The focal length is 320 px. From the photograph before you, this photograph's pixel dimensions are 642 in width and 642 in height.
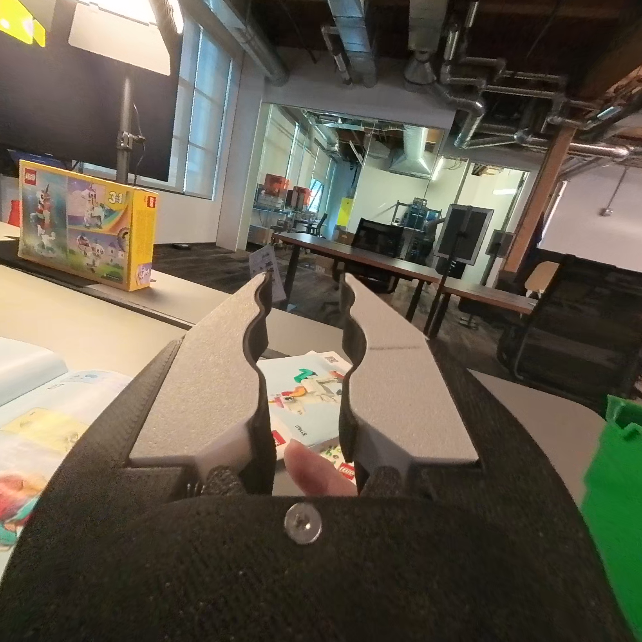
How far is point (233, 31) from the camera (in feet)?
11.208

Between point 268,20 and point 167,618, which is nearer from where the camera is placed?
point 167,618

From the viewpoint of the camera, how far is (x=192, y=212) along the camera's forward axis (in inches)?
180.92

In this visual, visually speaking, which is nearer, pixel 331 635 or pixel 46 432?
pixel 331 635

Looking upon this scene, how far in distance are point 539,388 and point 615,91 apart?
13.133ft

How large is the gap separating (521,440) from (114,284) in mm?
503

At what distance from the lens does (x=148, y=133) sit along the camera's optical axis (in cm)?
184.4

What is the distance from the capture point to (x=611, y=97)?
3557mm

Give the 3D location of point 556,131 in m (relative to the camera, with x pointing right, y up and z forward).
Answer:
(3.027, 2.480, 4.095)

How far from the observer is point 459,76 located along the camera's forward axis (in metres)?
3.737

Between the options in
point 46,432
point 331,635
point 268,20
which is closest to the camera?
point 331,635

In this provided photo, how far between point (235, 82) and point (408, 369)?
19.740 ft

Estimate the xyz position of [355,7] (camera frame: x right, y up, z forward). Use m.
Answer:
(0.311, 2.850, 2.710)

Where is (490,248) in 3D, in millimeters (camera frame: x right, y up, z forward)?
(2216, 973, 4210)

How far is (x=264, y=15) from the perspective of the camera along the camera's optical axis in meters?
3.739

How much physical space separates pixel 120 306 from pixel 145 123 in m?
2.025

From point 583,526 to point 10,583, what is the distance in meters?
0.091

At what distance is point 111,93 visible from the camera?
5.111 feet

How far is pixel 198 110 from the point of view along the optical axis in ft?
13.615

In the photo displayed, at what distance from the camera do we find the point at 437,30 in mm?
2944

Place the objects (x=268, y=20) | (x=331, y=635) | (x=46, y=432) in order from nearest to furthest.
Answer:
(x=331, y=635)
(x=46, y=432)
(x=268, y=20)

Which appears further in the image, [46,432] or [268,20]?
[268,20]

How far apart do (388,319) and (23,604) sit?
0.097 meters
